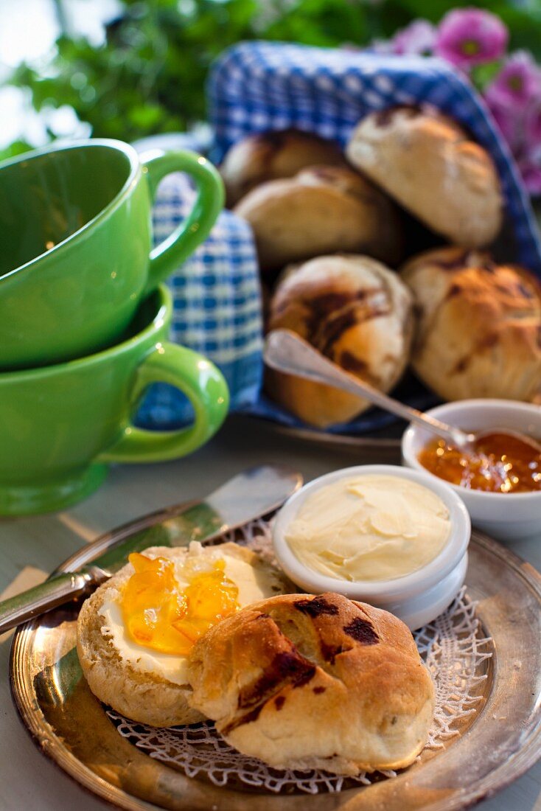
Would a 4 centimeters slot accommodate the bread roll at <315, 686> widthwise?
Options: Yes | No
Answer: No
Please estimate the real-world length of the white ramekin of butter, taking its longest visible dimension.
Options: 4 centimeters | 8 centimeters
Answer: 8 centimeters
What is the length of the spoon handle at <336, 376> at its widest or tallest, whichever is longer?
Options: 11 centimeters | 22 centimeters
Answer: 11 centimeters
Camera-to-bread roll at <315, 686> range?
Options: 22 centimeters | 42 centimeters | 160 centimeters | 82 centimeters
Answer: 42 centimeters
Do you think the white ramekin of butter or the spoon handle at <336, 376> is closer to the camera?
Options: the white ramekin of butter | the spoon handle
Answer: the white ramekin of butter
